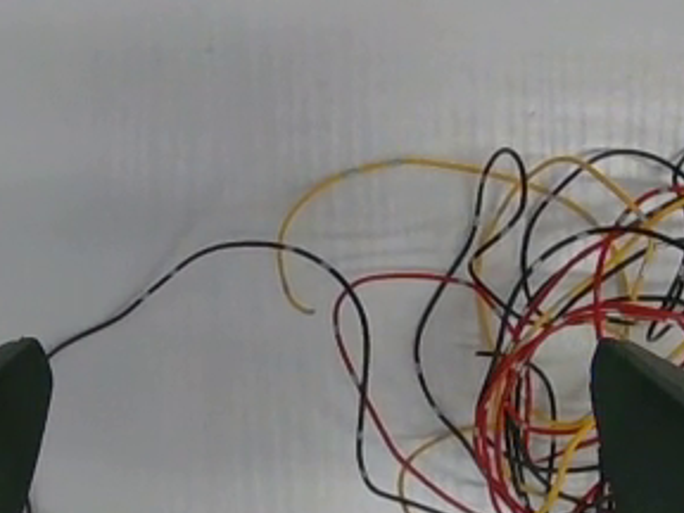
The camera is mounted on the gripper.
Q1. does the camera sit more than 10 centimetres from the spot at pixel column 628, row 20
True or false?
A1. True.

Q2. For the spot at pixel column 616, row 450 and the spot at pixel column 366, row 433, whose distance to the camera is larger?
A2. The spot at pixel column 366, row 433.

Q3. Estimate depth: the spot at pixel column 630, row 3. Roughly is fine. Spell it out.
A3. Twenty-seven centimetres.

Q4. Give me the direct distance from the spot at pixel column 385, row 416 to the spot at pixel column 628, row 20. Roughly is fine. Spell it out.
A4. Fourteen centimetres.

Q5. Work out how far the spot at pixel column 162, row 198 is from the camera's viewpoint. Roughly is fine. Spell it out.
A5. Twenty-eight centimetres.

Q6. From the viewpoint of this shot, is the spot at pixel column 385, row 416 under 40 centimetres away? True or false?
A6. True.

Q7. Quick one: depth of the spot at pixel column 13, row 60? Roughly is fine. Spell it out.
A7. Twenty-eight centimetres.

